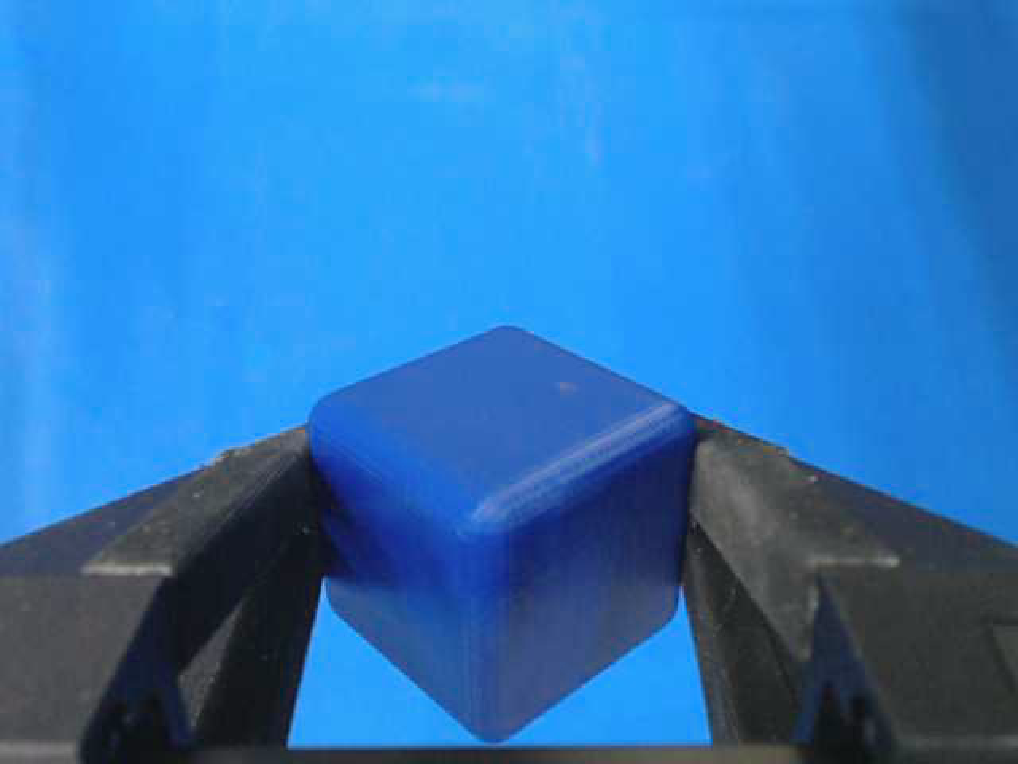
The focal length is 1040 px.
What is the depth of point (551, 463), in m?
0.124
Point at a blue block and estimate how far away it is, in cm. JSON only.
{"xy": [506, 478], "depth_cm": 12.1}
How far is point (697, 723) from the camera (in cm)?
38.2
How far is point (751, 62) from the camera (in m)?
0.485
